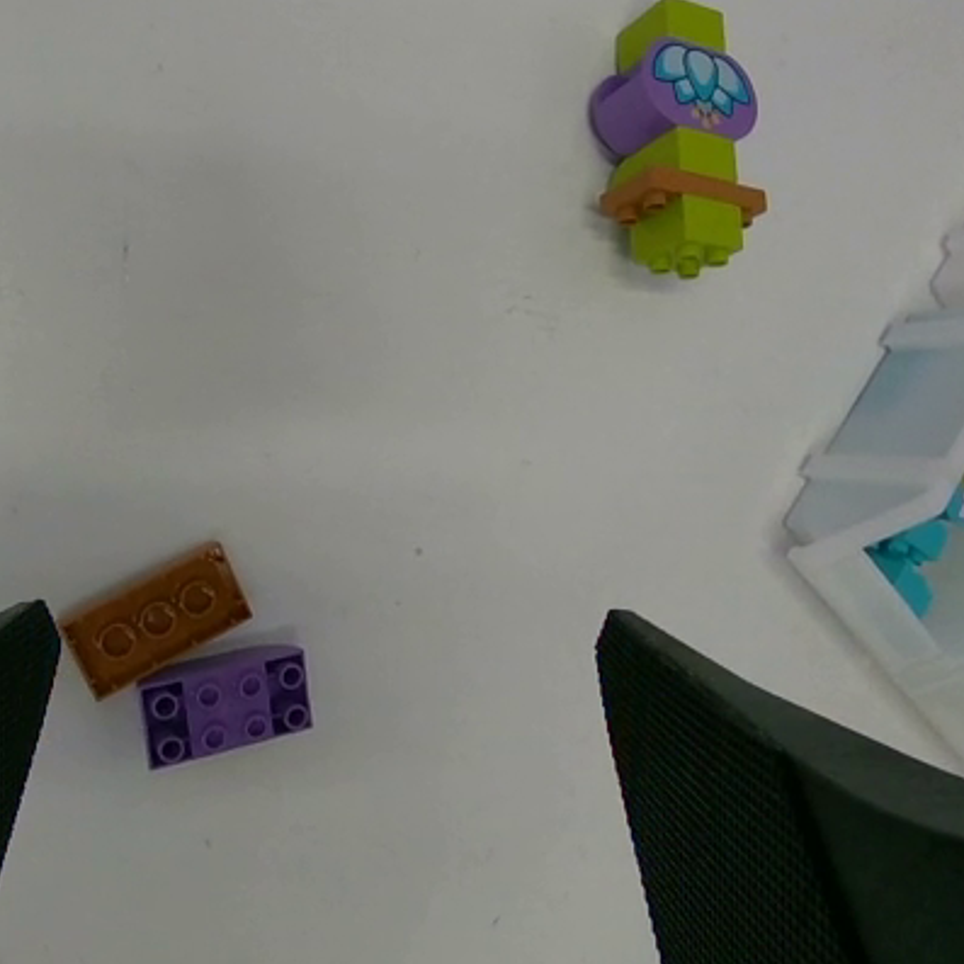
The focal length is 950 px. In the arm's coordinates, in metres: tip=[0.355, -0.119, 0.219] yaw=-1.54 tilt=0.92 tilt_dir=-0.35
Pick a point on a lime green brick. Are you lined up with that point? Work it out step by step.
Lime green brick: pixel (668, 18)
Where the gripper would land, going straight down: (91, 526)
Gap right in the picture ~ 0.220 m
Gap up in the picture ~ 0.204 m
Picture right, in the arm's axes = (cos(yaw), sin(yaw)) = (cos(-1.54), sin(-1.54)) = (0.031, -1.000)
Picture up, in the arm's axes = (-sin(yaw), cos(yaw)) = (1.000, 0.031)
Move = gap right * picture right + gap up * picture up = 0.220 * (0.031, -1.000) + 0.204 * (1.000, 0.031) = (0.211, -0.214) m
New position = tip + move = (0.355, -0.119) + (0.211, -0.214) = (0.566, -0.333) m
Distance to move = sqrt(0.211**2 + (-0.214)**2) = 0.301 m
Lined up (within 0.02 m)? 0.301 >= 0.02, so no
